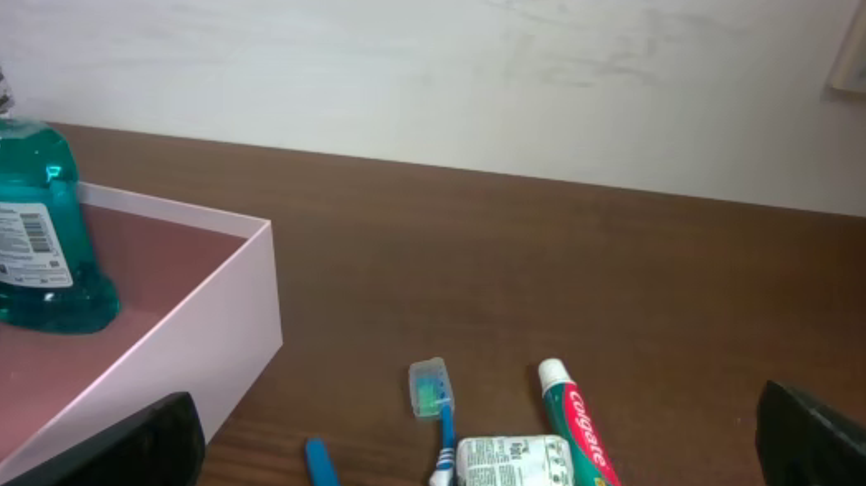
[request] Looking at the wrist feed, should the fingers be moved up or down to point at the red-and-green toothpaste tube?
[reply] down
[request] left or right of the gripper, the red-and-green toothpaste tube?
[reply] right
[request] sideways move needed to align with the blue mouthwash bottle seen at (5,167)?
[reply] 23.7 cm to the left
